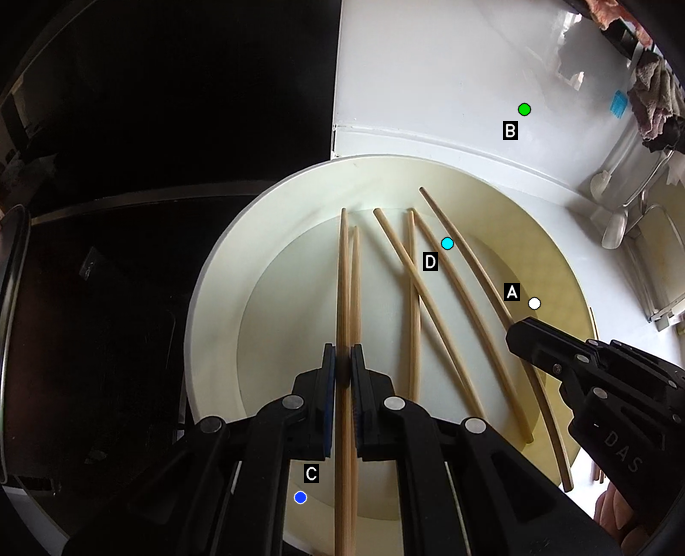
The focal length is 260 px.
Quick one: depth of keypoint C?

12.0 cm.

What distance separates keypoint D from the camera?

22.8 cm.

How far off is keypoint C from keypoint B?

46.1 cm.

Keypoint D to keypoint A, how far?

10.7 cm.

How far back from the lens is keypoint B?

22.4 cm.

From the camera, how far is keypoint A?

20.5 cm.

